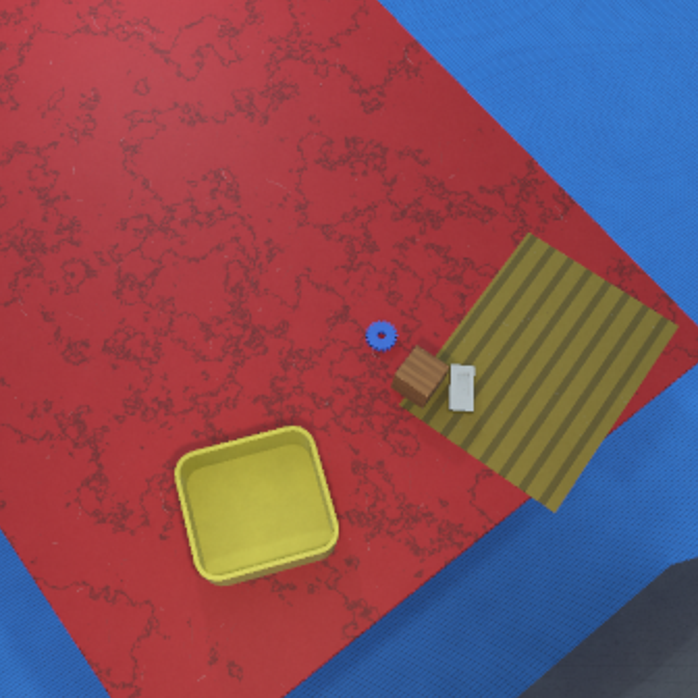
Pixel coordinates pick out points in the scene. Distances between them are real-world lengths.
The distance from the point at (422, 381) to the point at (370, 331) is 11.9cm.
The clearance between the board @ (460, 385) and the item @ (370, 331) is 8.2cm.
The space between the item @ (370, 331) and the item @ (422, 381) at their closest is 3.1cm.
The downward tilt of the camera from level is 68 deg.
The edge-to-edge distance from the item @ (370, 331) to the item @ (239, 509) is 16.8cm.
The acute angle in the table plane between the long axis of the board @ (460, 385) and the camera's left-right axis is 86 deg.
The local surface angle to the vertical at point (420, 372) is 90 deg.
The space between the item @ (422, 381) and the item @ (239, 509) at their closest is 14.2cm.
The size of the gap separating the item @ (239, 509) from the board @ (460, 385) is 19.5cm.
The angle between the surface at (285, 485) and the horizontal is 0 deg.
